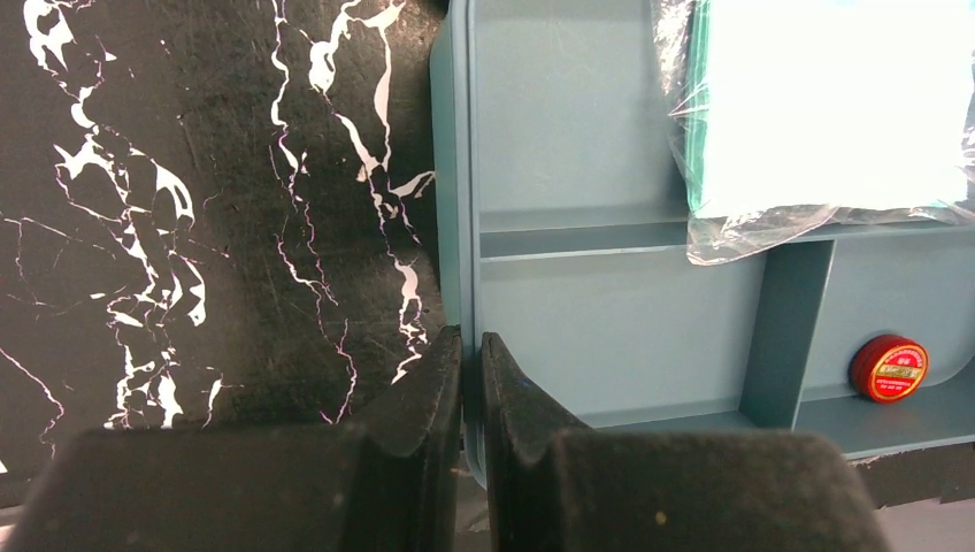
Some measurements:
The estimated depth of the small red round tin from the camera is 18.3 centimetres.
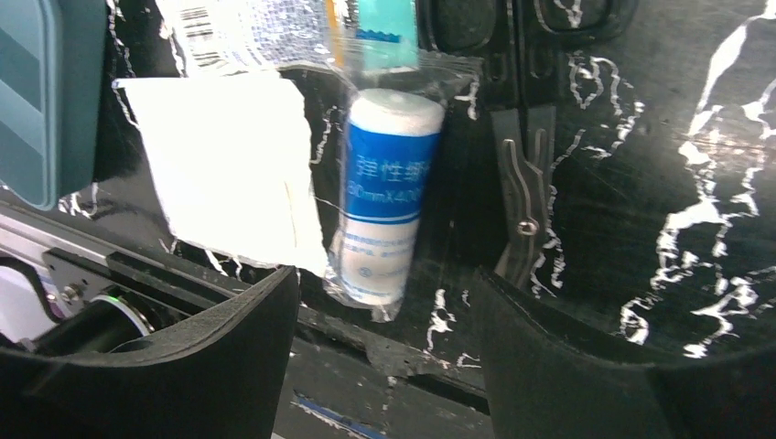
The estimated depth of the bandage roll from the camera is 13.6 centimetres.
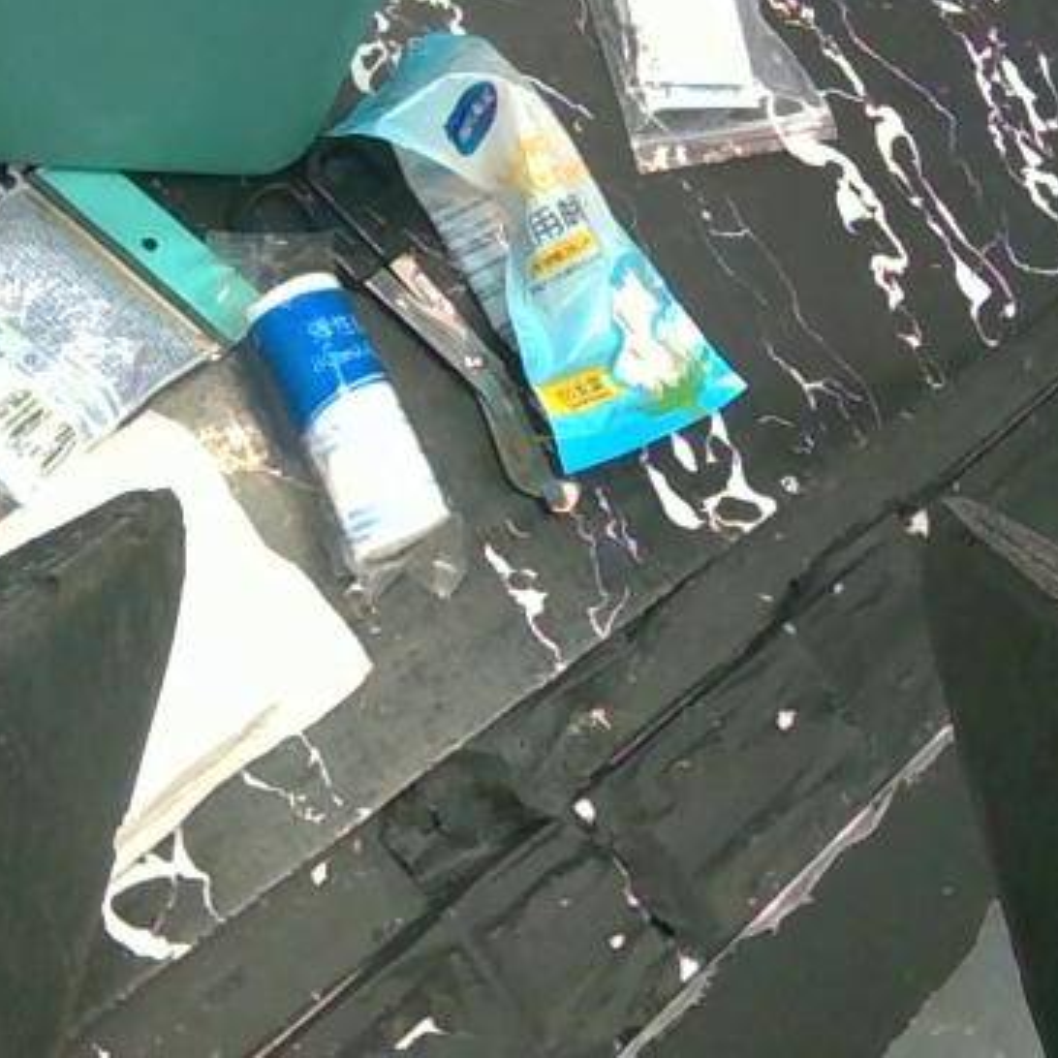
The estimated depth of the gauze packet from the camera is 34.6 centimetres.
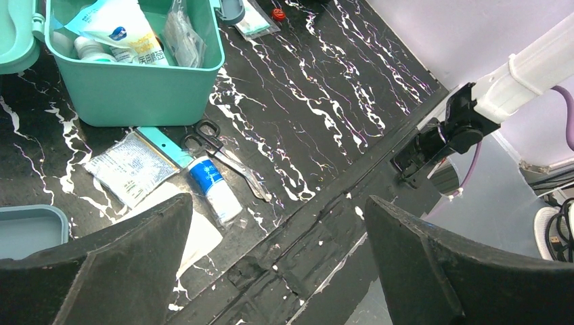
The estimated depth of the tube from the camera is 35.5 centimetres.
